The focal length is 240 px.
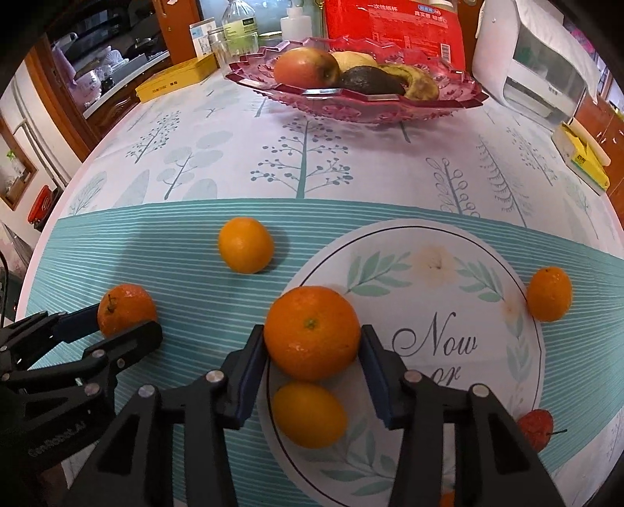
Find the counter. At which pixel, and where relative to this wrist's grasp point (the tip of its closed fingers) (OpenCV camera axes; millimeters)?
(351, 176), offset (30, -111, 51)

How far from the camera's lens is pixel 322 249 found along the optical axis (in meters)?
0.152

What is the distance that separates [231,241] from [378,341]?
9.3 cm

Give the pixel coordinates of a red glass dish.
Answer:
(359, 105)

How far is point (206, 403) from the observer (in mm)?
62

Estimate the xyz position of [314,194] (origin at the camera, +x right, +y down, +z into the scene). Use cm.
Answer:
(0.1, -5.6, 17.3)

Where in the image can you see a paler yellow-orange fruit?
(246, 245)

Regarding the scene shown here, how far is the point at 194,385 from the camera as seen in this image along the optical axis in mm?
70

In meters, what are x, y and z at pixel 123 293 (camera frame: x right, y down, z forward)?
(-0.114, 0.015, 0.110)

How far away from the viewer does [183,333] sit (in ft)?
0.435

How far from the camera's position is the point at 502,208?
0.534 ft

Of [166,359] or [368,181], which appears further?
[368,181]

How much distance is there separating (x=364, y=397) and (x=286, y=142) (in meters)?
0.216

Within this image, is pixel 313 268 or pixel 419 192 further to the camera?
pixel 419 192

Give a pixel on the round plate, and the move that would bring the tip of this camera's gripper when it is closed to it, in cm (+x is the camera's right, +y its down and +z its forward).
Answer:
[449,250], offset (9.4, -4.9, 1.8)

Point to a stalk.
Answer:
(557, 432)

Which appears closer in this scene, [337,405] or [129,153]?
[337,405]

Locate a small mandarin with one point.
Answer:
(549,295)

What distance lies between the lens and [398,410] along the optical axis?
6.4 centimetres

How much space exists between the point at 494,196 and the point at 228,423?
254mm

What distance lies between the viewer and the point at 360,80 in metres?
0.177

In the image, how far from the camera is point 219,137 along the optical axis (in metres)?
0.221

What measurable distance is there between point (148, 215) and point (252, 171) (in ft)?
0.348
